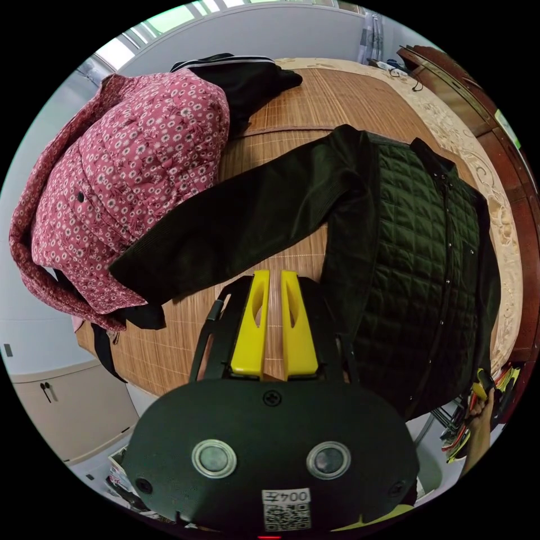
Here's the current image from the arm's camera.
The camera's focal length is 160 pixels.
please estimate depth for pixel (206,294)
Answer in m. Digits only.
0.333
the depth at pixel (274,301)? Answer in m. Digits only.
0.304
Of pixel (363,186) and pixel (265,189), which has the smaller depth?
pixel (363,186)
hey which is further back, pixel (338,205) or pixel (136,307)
pixel (136,307)
